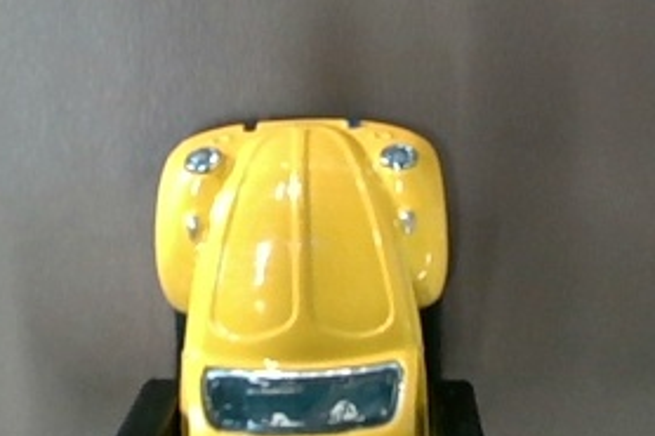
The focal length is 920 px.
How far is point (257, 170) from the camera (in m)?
0.14
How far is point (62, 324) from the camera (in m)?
0.16
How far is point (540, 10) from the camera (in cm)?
16.2
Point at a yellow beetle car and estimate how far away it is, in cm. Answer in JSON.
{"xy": [300, 227], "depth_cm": 13.8}
